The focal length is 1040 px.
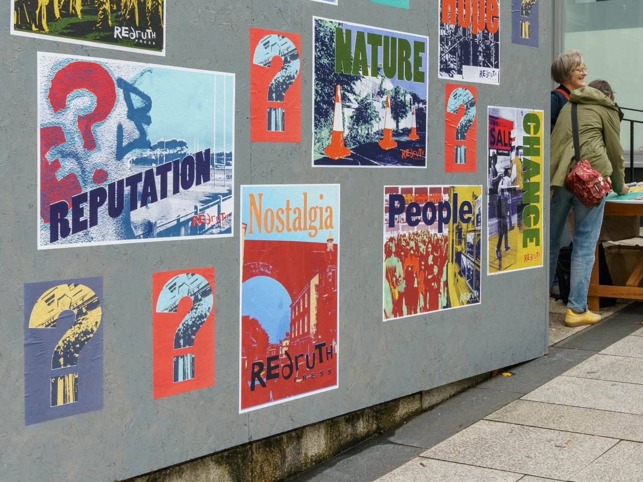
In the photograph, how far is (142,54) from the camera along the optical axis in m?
3.77

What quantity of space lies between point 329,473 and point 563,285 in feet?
12.0

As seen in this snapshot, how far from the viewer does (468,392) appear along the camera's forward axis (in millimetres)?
5668

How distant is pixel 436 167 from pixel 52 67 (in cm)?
234

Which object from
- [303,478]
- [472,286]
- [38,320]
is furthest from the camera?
[472,286]

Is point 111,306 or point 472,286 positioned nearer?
point 111,306

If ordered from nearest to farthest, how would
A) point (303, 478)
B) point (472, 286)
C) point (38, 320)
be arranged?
1. point (38, 320)
2. point (303, 478)
3. point (472, 286)

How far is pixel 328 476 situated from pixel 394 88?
1834 millimetres

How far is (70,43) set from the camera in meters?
3.54

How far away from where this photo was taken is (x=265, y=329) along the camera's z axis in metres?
4.35

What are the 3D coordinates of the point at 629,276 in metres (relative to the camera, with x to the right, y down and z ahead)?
(2.20, 0.26, 7.35)

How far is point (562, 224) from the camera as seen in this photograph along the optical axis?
279 inches

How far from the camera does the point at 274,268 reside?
4.38m

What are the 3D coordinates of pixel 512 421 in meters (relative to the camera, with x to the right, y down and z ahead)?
(0.94, 0.88, 5.10)

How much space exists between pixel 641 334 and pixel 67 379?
4218 mm

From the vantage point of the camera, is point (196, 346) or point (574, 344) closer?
point (196, 346)

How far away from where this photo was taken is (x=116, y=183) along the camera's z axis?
12.2 ft

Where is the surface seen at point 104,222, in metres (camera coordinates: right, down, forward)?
(-0.76, -0.07, 3.69)

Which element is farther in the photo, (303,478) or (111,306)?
(303,478)

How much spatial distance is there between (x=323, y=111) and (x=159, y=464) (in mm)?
1661

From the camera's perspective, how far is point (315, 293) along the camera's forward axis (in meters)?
4.60

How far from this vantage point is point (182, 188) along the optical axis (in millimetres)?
3954

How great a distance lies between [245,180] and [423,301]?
1.42m
